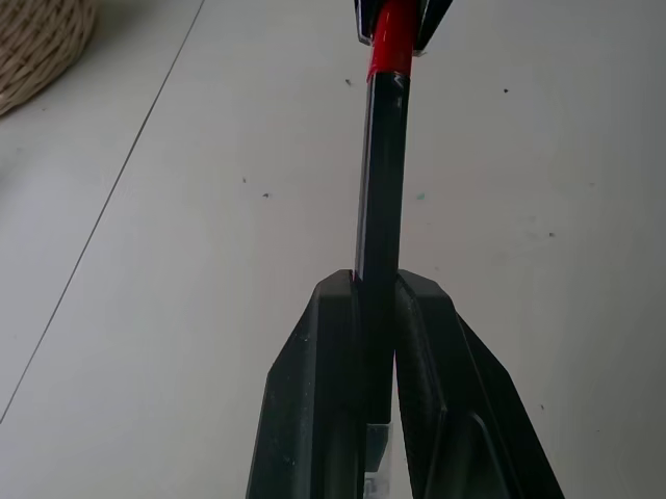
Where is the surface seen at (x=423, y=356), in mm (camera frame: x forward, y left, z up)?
(68, -15, -17)

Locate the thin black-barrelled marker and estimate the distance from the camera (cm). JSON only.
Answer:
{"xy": [382, 187], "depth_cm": 9.1}

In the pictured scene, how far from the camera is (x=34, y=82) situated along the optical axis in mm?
323

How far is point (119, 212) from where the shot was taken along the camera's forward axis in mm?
240

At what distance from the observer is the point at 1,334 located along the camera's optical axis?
0.722 feet

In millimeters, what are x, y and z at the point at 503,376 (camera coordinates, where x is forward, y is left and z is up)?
(64, -27, -20)

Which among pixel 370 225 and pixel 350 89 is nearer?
pixel 370 225

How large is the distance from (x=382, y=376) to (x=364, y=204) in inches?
1.46

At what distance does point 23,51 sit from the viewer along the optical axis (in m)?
0.30

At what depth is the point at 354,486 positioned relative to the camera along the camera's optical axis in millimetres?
61

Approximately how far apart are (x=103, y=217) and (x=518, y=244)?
227mm

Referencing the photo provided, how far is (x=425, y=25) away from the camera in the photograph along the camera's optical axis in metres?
0.10

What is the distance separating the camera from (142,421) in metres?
0.16

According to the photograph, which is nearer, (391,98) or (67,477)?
(391,98)

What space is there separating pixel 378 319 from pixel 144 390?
130mm

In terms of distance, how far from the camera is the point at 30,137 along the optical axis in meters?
0.32

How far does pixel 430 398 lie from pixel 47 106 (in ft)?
1.31

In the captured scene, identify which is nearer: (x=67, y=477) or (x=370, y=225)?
(x=370, y=225)
